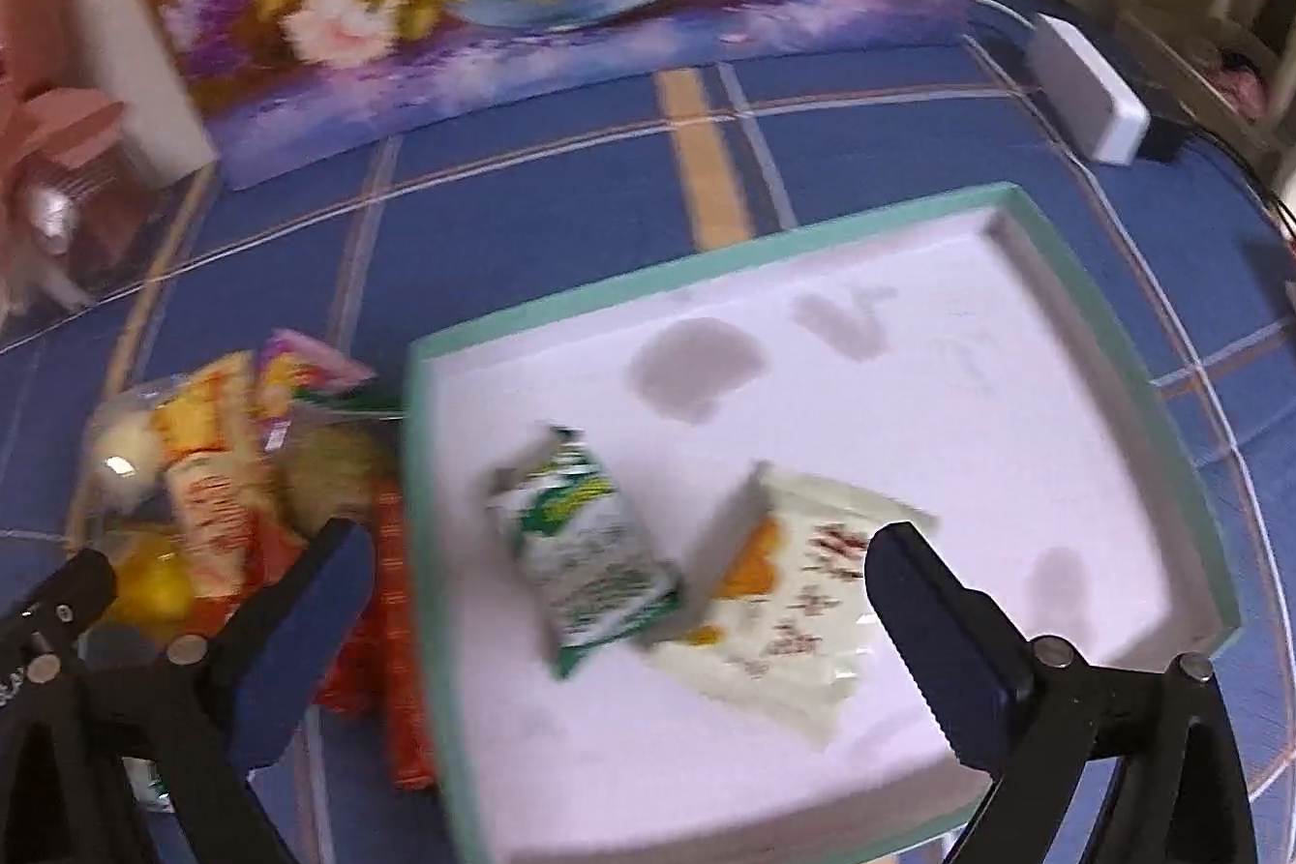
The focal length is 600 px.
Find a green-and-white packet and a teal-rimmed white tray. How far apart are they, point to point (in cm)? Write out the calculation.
Green-and-white packet: at (593, 549), depth: about 19.0 cm
Teal-rimmed white tray: at (1109, 331), depth: about 19.0 cm
Offset in the image plane: about 23.2 cm
Depth offset = 19.0 - 19.0 = 0.0 cm
Distance = sqrt(offset in the image plane^2 + depth offset^2) = sqrt(23.2^2 + 0.0^2) = 23.2 cm
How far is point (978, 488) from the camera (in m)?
0.195
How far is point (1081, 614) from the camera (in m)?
0.156
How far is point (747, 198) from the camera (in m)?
0.298
